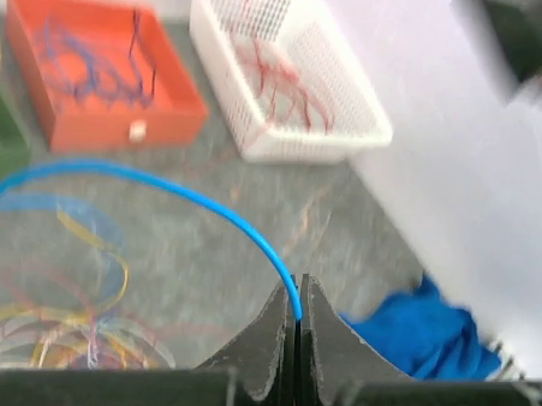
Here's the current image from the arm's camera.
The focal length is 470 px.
[INFO] the orange tray - width: 8in
[INFO] the blue cloth at [427, 336] depth from viewpoint: 25in
[INFO] range to the orange tray: 26in
